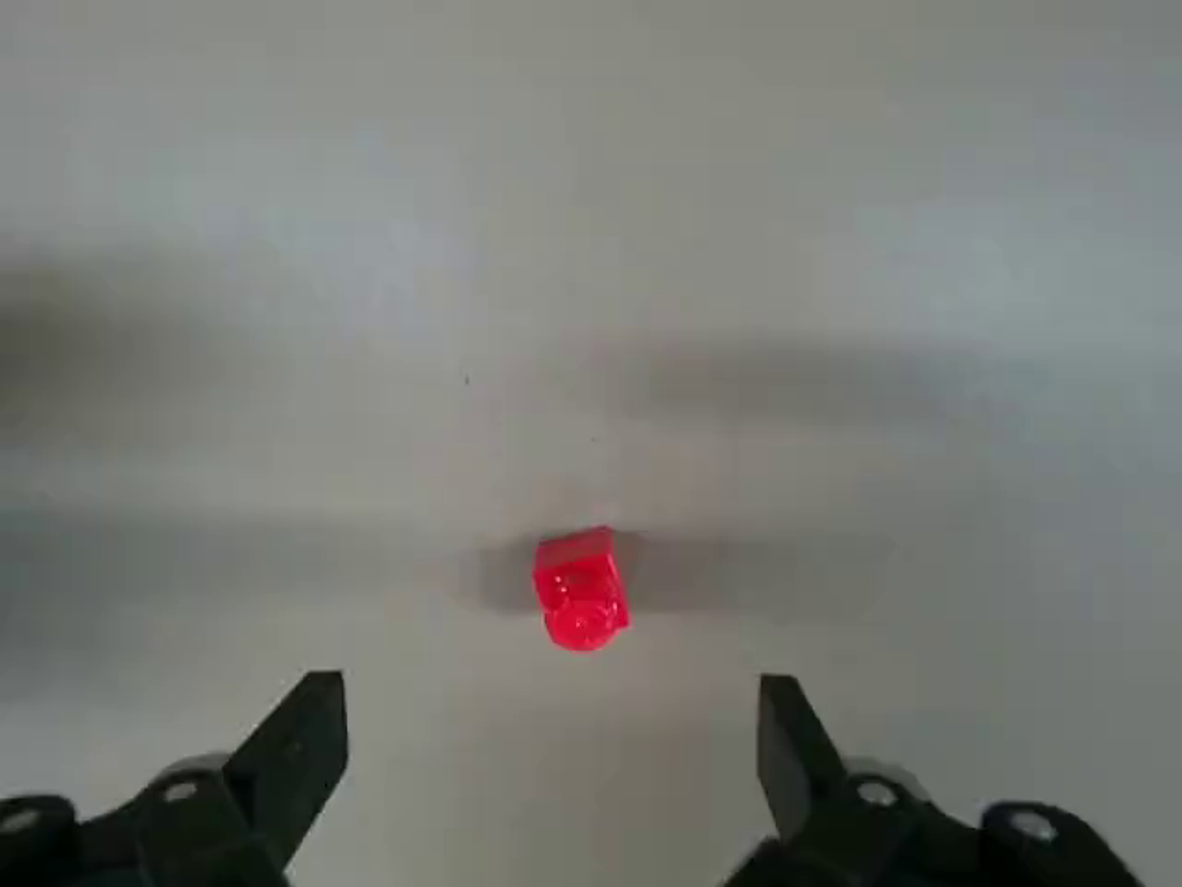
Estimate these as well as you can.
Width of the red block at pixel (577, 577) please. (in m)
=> 0.032
